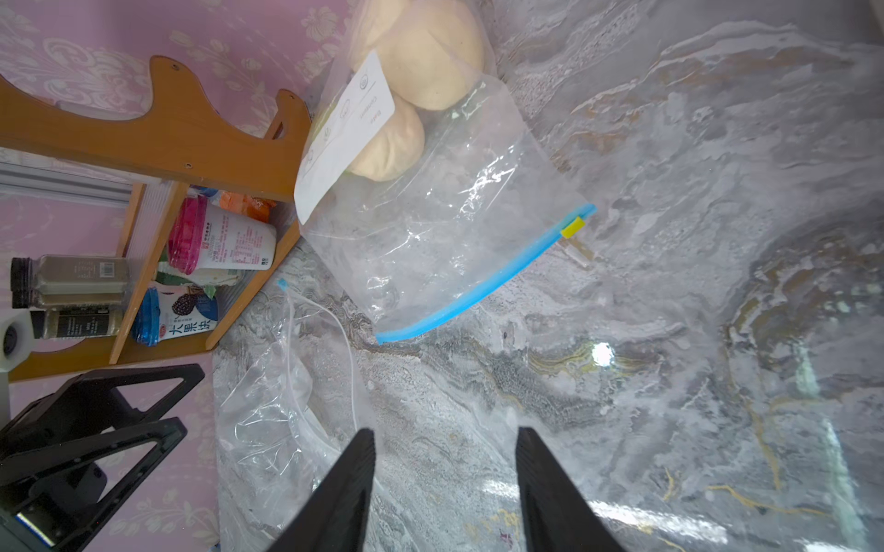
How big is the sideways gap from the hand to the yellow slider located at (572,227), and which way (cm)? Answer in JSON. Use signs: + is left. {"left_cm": -9.1}
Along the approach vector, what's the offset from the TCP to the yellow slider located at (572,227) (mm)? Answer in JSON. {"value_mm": 150}
